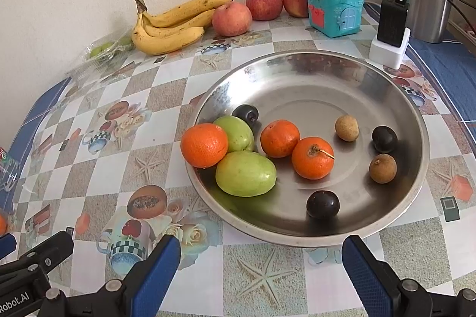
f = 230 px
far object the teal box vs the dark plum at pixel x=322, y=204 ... the teal box
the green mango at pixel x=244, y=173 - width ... 50 mm
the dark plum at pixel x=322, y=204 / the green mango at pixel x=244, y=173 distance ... 66 mm
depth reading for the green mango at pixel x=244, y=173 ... 184 mm
